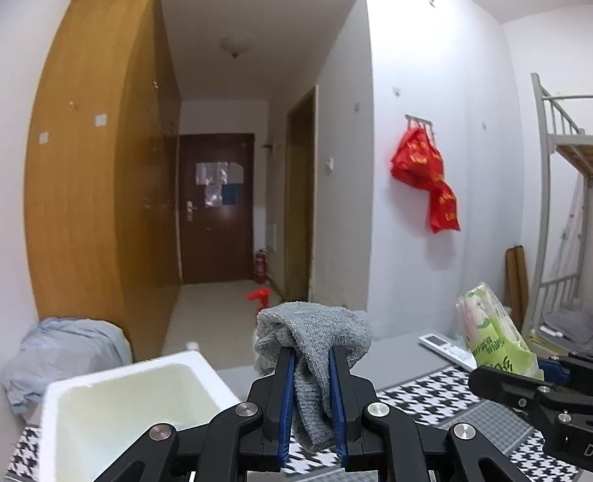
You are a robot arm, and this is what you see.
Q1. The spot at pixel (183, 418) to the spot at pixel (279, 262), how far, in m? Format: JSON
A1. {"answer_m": 3.02}

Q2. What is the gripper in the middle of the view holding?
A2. A grey cloth item.

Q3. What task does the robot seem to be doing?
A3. It seems to be moving a grey cloth item, perhaps to or from the white bin.

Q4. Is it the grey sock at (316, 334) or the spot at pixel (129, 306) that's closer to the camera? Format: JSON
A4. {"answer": "grey sock at (316, 334)"}

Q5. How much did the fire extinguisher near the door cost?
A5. Can't tell from the photo.

